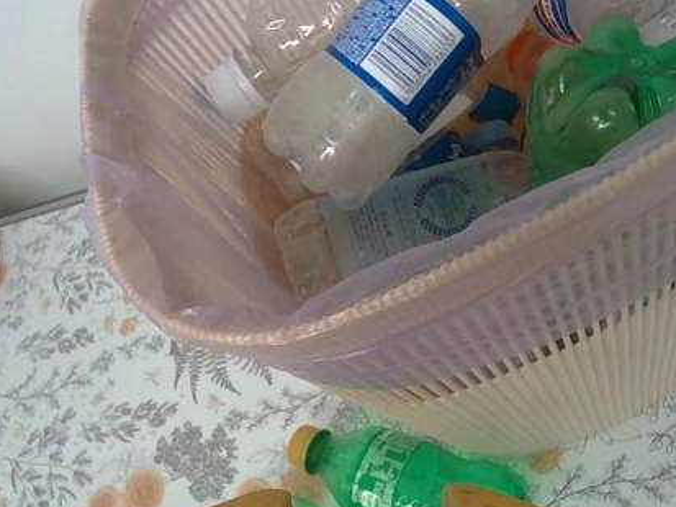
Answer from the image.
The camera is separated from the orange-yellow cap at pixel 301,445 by 17 in.
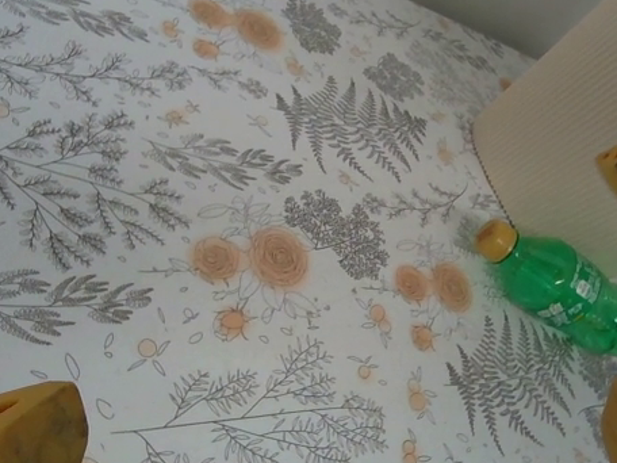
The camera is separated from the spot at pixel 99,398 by 10 in.
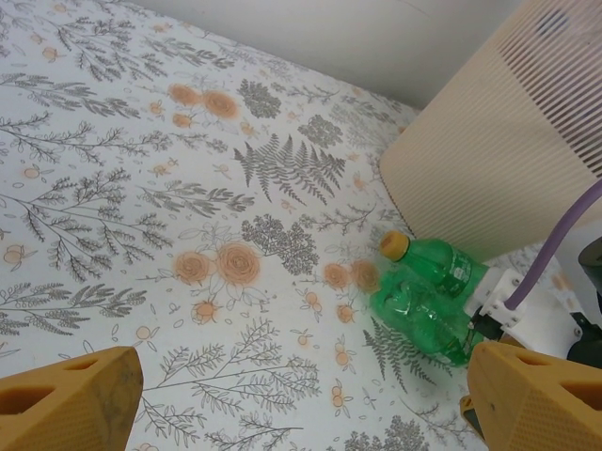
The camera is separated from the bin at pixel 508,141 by 14 in.
